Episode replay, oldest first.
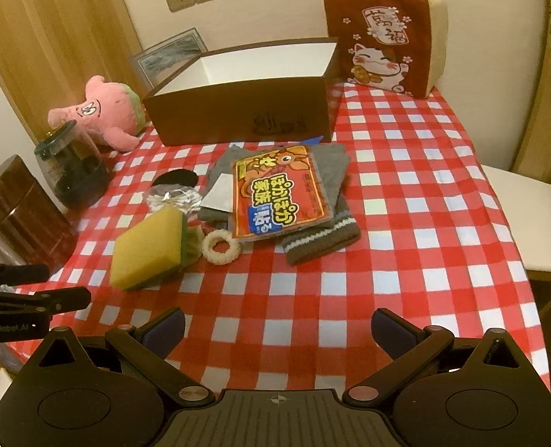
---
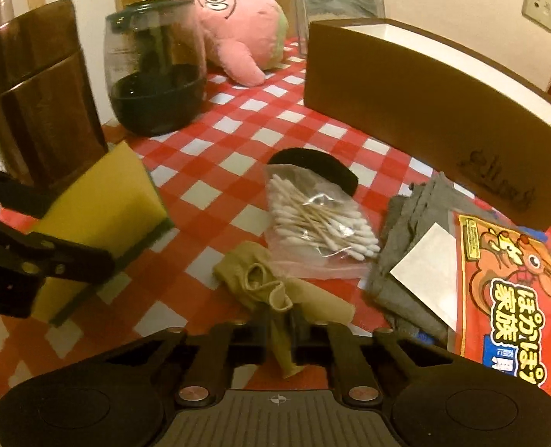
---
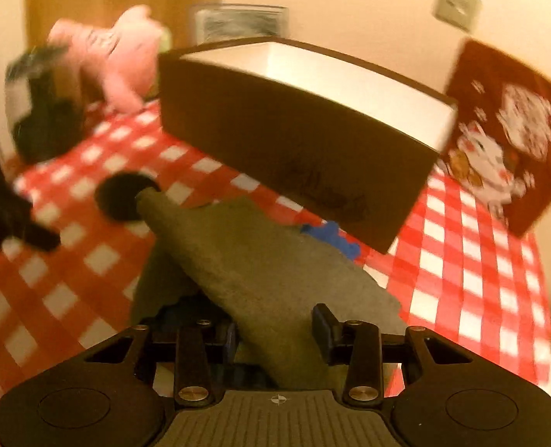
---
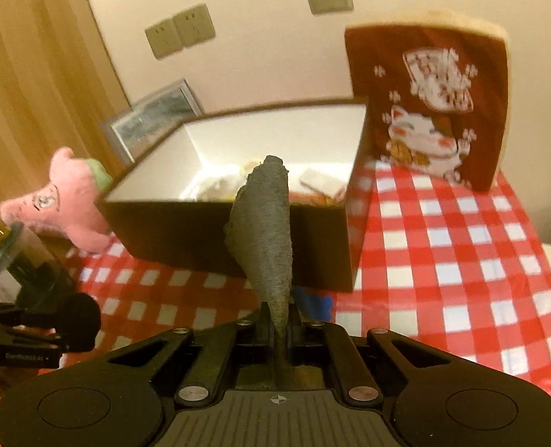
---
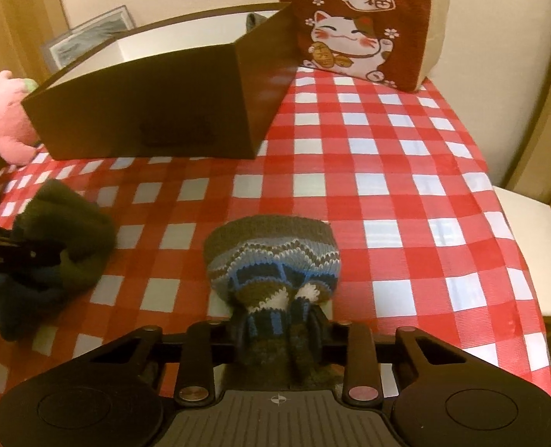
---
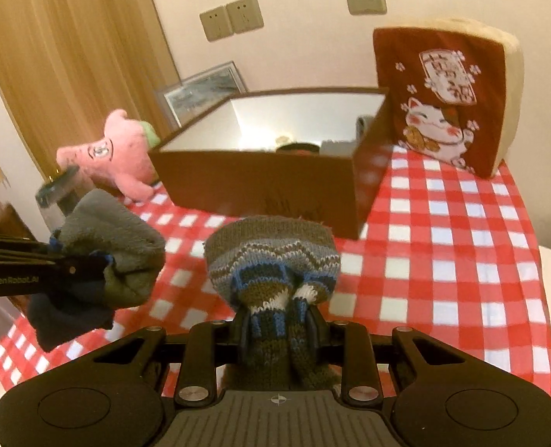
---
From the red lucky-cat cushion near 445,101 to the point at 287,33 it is 42.8 centimeters.
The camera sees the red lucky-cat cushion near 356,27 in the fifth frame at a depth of 31.9 centimeters.
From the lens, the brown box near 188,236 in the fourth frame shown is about 31.1 centimeters away.
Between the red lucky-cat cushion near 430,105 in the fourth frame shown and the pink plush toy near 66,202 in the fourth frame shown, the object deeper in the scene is the pink plush toy.
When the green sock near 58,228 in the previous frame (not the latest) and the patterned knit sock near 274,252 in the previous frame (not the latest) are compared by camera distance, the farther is the green sock.
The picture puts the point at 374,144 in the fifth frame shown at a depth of 27.8 centimeters.
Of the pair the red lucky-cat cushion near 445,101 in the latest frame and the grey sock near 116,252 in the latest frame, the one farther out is the red lucky-cat cushion.
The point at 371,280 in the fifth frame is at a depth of 18.5 centimeters.
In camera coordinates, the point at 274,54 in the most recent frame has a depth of 64.1 centimeters.
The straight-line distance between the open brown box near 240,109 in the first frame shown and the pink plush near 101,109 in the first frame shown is 33.5 centimeters.
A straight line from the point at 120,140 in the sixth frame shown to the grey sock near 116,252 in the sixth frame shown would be 40.8 centimeters long.
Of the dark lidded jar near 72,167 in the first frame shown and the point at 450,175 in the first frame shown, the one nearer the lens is the point at 450,175 in the first frame shown.
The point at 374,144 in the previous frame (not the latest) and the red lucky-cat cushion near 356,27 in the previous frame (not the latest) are 19.4 centimeters apart.
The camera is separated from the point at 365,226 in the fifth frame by 21.6 centimeters.
